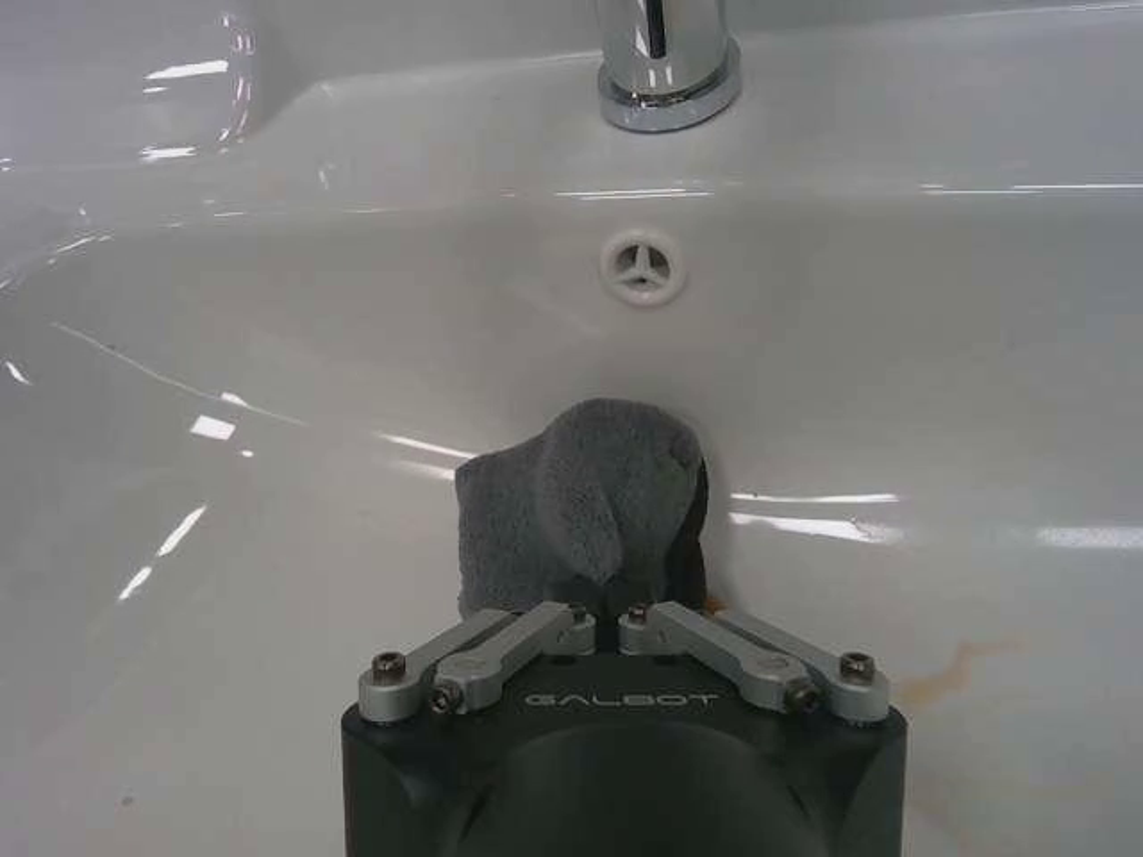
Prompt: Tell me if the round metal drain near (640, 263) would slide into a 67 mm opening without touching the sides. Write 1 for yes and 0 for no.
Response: 1

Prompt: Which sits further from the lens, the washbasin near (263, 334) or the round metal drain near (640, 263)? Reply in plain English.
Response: Of the pair the round metal drain near (640, 263) and the washbasin near (263, 334), the one farther out is the washbasin.

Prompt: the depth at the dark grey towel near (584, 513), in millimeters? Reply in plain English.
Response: Measured from the camera, the dark grey towel near (584, 513) is 197 mm away.

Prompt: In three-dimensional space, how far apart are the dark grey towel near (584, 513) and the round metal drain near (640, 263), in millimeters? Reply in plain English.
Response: A string stretched from the dark grey towel near (584, 513) to the round metal drain near (640, 263) would measure 88 mm.

